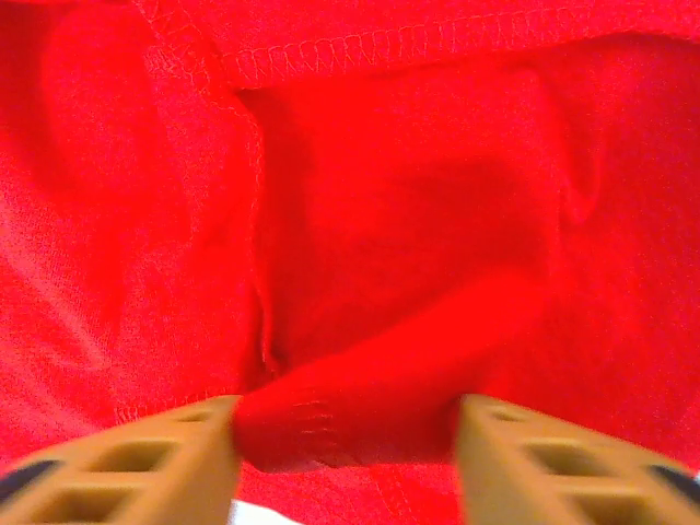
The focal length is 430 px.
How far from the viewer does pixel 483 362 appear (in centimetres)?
9.4

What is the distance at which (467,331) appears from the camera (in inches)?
3.77

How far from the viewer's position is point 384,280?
0.339ft

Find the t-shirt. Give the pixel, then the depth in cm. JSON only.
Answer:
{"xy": [361, 399], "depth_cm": 8.7}

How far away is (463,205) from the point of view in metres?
0.10

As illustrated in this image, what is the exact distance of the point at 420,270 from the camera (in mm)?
102

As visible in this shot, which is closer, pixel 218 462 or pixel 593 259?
pixel 218 462

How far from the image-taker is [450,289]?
0.10 m

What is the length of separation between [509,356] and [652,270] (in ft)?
0.13

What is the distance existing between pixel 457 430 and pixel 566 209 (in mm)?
54

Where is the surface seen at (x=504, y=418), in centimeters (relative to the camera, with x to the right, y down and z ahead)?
(3.0, 3.0, 8.1)

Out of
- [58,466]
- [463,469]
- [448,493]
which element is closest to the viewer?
[58,466]

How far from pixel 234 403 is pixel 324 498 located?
0.202ft

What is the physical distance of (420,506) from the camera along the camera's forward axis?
128 mm

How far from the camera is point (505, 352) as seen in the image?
96mm

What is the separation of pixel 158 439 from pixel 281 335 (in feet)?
0.14

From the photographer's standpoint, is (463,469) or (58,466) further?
(463,469)

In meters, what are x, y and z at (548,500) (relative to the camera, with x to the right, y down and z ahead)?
(0.026, 0.031, 0.056)
